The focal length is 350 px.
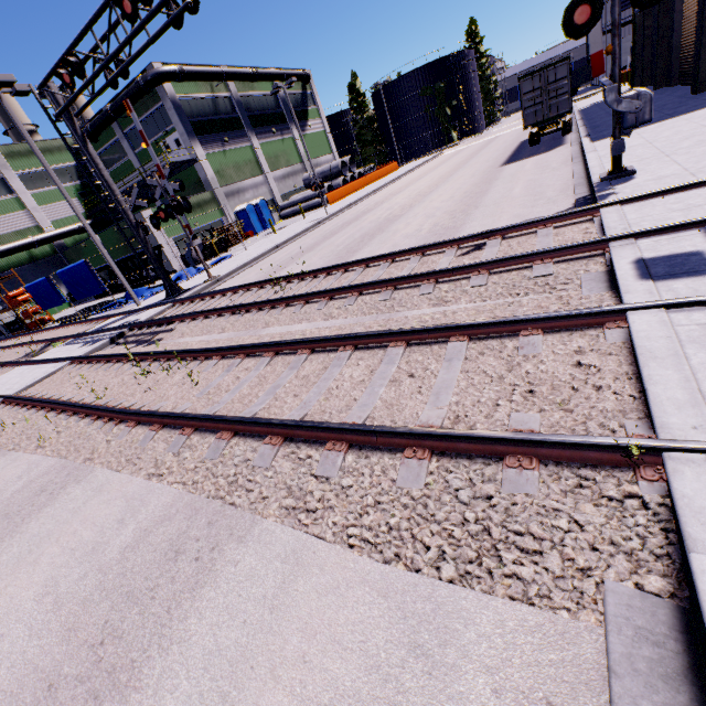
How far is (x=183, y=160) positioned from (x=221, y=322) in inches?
1117

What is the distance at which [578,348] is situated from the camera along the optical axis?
393cm

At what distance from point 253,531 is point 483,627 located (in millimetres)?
2199

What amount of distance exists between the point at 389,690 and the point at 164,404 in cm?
598

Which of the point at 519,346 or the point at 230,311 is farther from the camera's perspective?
the point at 230,311

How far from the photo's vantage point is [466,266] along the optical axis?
676cm

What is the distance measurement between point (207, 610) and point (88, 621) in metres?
1.29

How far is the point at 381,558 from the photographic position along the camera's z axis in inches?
110

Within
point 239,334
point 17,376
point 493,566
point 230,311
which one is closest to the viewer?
point 493,566

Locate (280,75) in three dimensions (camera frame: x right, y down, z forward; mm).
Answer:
(-8117, -31167, 39656)

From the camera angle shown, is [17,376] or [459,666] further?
[17,376]

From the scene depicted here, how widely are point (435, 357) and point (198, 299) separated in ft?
42.6

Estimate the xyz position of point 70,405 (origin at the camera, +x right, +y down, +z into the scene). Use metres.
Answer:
(-6.37, 1.18, 7.95)

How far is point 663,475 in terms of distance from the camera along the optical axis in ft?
7.83

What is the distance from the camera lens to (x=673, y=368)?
3043 mm

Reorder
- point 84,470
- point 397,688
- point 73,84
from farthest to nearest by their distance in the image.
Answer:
point 73,84
point 84,470
point 397,688

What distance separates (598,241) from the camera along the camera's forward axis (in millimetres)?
5676

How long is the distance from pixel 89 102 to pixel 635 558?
1953cm

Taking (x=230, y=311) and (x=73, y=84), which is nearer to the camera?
(x=230, y=311)

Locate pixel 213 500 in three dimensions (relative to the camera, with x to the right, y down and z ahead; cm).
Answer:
(-160, 169, 405)

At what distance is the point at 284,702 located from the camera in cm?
222

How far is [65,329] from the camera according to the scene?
20719mm

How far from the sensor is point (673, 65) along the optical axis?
811 inches
